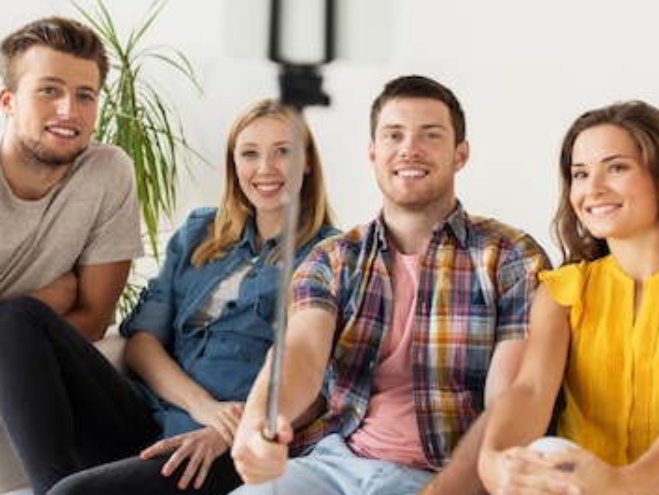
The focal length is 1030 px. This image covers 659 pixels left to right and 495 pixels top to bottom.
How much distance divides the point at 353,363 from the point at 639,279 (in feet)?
1.63

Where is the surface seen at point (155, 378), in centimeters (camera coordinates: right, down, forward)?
(-34, 26, 204)

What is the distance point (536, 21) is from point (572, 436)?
1631 millimetres

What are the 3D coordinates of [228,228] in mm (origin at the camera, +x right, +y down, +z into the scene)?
(-209, -39, 2158)

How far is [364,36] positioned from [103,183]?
1.48 meters

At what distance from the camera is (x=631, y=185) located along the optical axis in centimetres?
153

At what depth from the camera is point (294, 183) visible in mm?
812

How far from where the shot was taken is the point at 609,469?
1.27 metres

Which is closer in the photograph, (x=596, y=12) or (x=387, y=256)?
(x=387, y=256)

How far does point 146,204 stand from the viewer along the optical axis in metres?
3.09

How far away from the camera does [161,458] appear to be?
5.74ft

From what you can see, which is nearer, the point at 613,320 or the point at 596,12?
the point at 613,320

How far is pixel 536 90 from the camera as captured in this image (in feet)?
9.52

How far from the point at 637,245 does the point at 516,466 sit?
46 centimetres

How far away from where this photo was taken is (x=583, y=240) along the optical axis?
166 cm

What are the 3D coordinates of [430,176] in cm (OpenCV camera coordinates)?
(17, -12, 177)

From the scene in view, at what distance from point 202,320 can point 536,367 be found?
808 millimetres

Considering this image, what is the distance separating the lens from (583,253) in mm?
1656

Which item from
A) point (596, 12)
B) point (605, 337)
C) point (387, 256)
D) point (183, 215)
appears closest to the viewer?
point (605, 337)

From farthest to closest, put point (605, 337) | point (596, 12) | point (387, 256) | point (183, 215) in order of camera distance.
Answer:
point (183, 215) > point (596, 12) > point (387, 256) > point (605, 337)

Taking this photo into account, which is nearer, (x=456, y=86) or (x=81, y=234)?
(x=81, y=234)

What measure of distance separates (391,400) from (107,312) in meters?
0.72

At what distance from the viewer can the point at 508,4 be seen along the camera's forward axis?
291 centimetres
